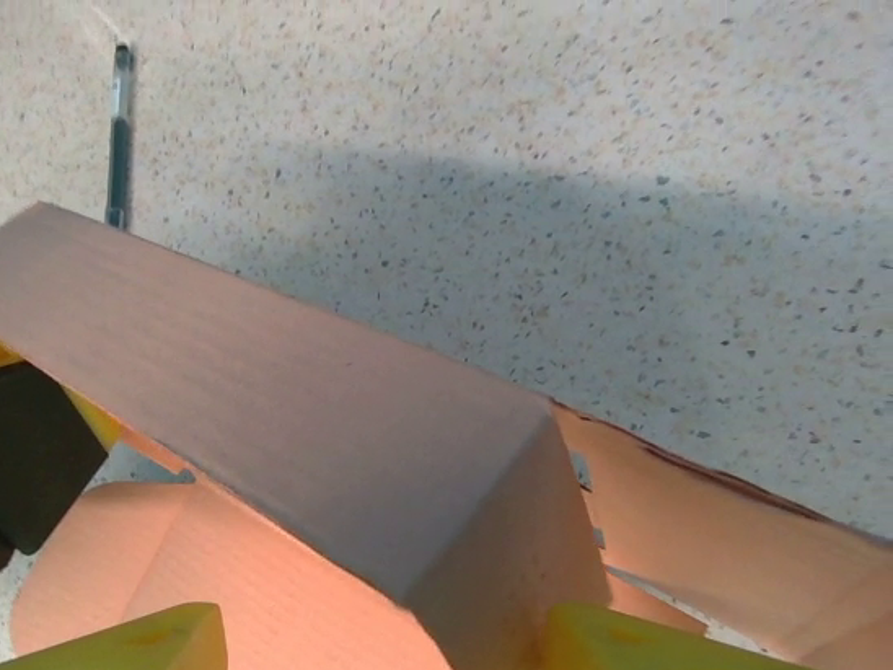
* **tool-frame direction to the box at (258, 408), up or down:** Up
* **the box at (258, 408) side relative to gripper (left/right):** Left
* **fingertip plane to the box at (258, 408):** 2.0 centimeters
